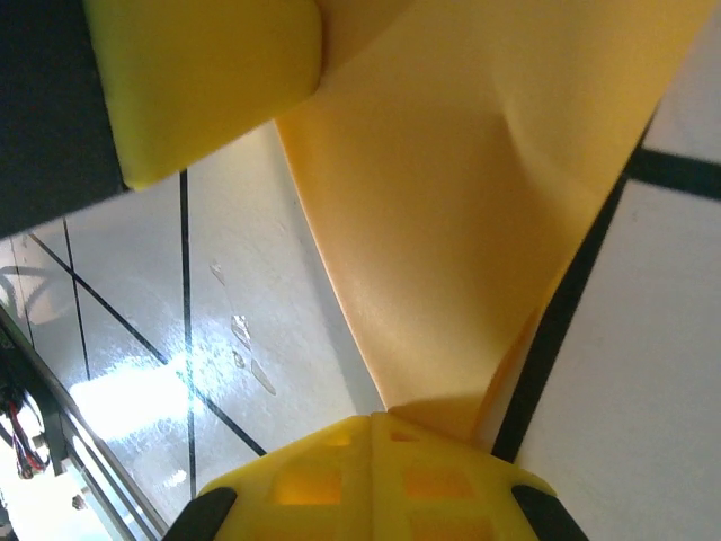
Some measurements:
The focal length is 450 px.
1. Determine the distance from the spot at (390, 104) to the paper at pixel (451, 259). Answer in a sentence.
The distance of the spot at (390, 104) from the paper at pixel (451, 259) is about 0.026 meters.
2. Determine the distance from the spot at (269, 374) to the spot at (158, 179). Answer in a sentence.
The distance of the spot at (269, 374) from the spot at (158, 179) is about 0.068 meters.
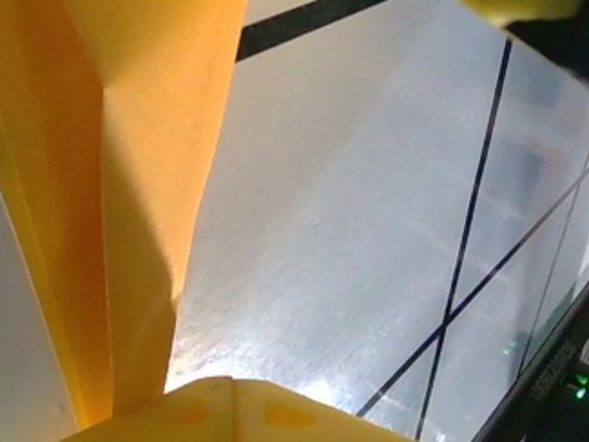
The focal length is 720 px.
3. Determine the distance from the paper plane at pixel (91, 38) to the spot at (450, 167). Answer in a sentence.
The distance of the paper plane at pixel (91, 38) from the spot at (450, 167) is about 0.104 meters.
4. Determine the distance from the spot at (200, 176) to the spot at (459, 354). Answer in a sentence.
The distance of the spot at (200, 176) from the spot at (459, 354) is about 0.160 meters.
